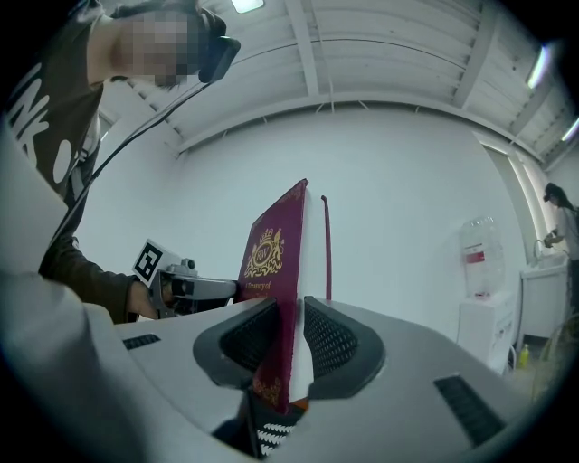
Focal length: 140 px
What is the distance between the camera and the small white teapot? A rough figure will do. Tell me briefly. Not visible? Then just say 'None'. None
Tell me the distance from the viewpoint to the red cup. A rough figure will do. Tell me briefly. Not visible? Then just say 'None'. None
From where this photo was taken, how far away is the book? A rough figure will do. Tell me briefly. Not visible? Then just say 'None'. I'd say 0.13 meters.
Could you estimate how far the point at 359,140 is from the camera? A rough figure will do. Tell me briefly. 0.94 meters from the camera.
